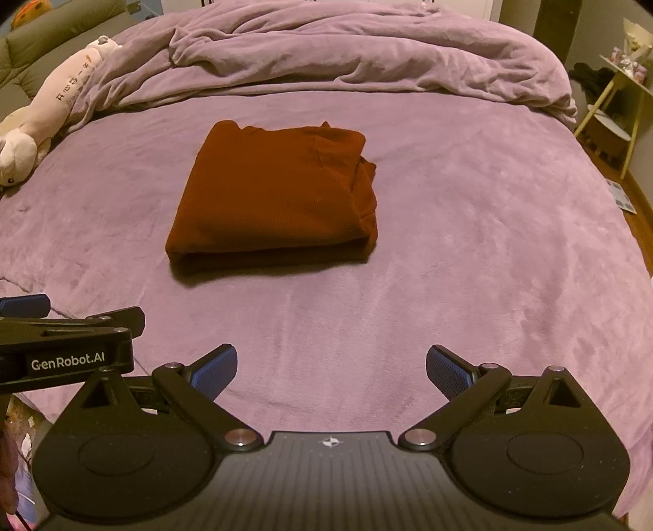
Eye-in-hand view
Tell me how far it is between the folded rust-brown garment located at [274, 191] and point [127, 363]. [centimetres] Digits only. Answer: 24.7
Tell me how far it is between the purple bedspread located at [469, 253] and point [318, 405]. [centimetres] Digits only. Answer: 23.3
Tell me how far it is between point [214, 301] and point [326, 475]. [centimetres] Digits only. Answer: 27.5
